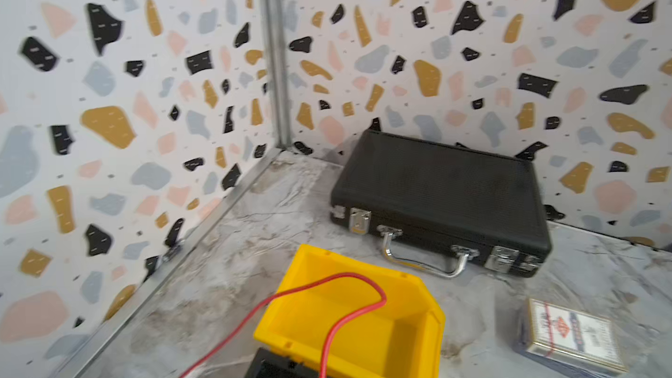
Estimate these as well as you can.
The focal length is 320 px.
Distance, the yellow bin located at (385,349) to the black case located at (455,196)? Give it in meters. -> 0.227
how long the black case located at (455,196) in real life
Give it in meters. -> 0.288
